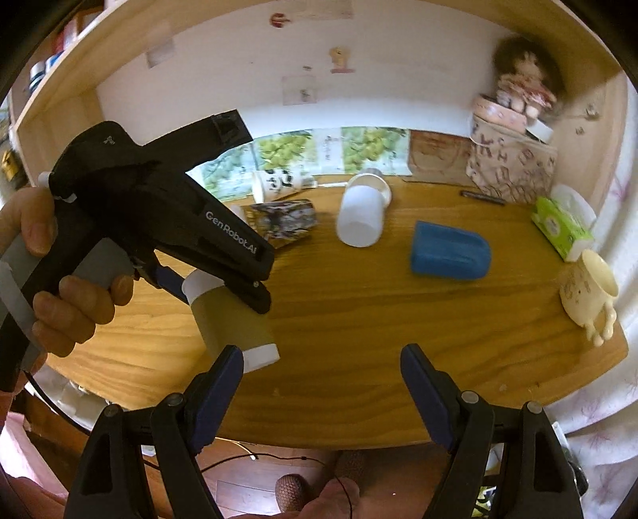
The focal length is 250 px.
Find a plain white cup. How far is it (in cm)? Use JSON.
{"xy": [361, 218], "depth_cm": 31.0}
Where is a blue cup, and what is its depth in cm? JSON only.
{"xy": [449, 252], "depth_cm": 25.8}
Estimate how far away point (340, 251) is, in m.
0.343
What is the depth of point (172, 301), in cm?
31.0
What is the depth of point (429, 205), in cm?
40.7
